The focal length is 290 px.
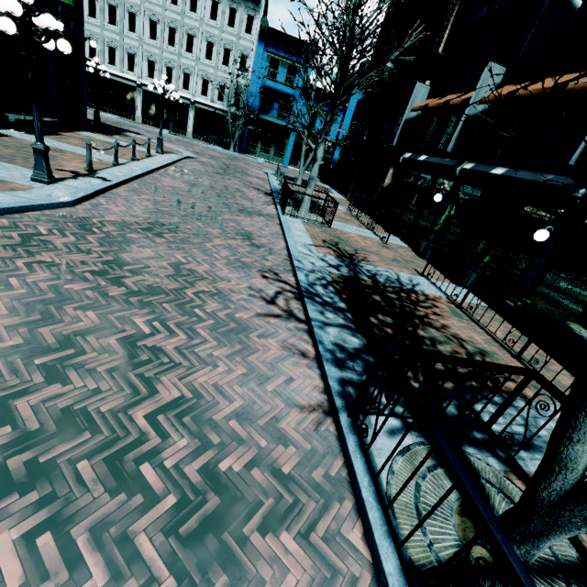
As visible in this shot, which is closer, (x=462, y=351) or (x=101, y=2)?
(x=462, y=351)

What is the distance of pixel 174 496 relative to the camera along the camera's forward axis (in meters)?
2.36

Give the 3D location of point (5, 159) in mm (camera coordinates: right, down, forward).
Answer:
(-8008, -3730, 8148)

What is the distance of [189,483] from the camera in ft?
8.10

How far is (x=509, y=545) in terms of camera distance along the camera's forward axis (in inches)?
61.0

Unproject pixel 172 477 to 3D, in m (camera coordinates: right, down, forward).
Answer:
(-1.02, 1.55, 2.48)

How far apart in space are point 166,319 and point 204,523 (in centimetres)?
269

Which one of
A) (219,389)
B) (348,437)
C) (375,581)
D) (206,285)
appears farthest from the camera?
(206,285)

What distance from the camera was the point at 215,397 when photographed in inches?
130

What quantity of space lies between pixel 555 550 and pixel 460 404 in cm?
169

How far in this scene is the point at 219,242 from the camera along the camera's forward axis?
7.47 m

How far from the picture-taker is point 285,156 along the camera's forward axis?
32.3 meters

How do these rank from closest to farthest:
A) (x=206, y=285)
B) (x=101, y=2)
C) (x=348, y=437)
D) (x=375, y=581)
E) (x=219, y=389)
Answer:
(x=375, y=581), (x=348, y=437), (x=219, y=389), (x=206, y=285), (x=101, y=2)

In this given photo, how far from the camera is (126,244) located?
19.5ft

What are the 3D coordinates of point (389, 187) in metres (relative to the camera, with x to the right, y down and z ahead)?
(5.49, -6.07, 16.81)

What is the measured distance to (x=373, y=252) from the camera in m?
10.5

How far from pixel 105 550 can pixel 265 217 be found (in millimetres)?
10101

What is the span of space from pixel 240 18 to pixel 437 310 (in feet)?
109

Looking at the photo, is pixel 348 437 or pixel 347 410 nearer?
pixel 348 437

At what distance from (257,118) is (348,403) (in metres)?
33.3

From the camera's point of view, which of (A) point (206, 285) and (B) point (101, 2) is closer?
(A) point (206, 285)

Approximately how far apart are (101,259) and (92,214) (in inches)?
94.2

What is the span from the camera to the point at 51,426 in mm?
2557
